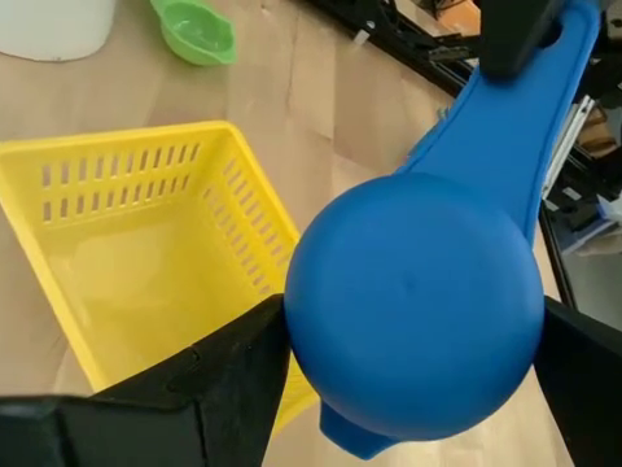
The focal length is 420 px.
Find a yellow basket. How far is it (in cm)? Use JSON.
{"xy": [150, 221], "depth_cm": 23.8}
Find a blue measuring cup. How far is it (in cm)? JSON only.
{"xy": [415, 293], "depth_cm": 8.4}
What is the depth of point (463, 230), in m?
0.086
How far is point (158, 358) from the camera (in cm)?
21.0
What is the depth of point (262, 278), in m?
0.245
